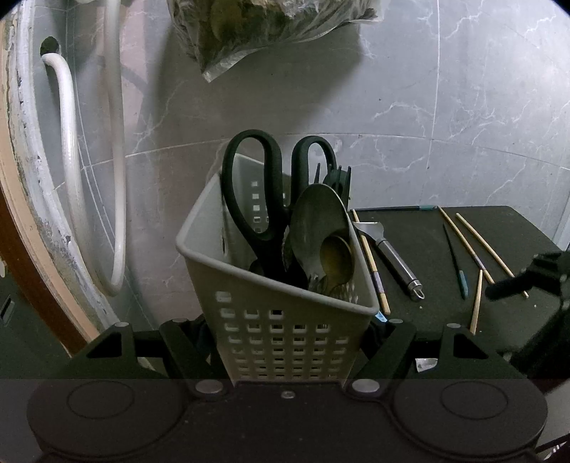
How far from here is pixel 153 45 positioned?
10.30 inches

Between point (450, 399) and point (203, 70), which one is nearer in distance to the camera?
point (450, 399)

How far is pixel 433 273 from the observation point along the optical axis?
12.64 inches

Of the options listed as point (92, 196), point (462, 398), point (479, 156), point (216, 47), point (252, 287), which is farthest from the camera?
point (479, 156)

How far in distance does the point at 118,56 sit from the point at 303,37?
0.701 ft

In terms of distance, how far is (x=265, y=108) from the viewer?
348mm

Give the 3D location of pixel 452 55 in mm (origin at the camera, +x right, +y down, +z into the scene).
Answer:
(284, -325, 308)

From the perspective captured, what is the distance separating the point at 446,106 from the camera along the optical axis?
36.4 cm

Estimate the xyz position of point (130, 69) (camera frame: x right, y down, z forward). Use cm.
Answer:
(-22.8, -25.2, 27.4)

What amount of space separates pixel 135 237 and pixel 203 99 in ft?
0.897

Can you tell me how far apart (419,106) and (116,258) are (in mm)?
541

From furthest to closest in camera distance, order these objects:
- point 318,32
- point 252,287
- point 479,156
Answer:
point 479,156
point 318,32
point 252,287

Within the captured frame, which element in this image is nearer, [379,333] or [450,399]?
[450,399]

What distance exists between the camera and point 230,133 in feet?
1.185

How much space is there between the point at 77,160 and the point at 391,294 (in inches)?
14.64

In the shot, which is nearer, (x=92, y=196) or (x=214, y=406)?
(x=214, y=406)

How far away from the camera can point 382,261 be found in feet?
1.128

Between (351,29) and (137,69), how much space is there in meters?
0.314

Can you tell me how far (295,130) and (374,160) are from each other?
14.3cm

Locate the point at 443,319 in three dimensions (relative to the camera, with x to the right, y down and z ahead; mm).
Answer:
(176, 86, 257)

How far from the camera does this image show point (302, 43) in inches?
11.65

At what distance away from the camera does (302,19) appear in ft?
0.613

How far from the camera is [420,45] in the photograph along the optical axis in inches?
11.83
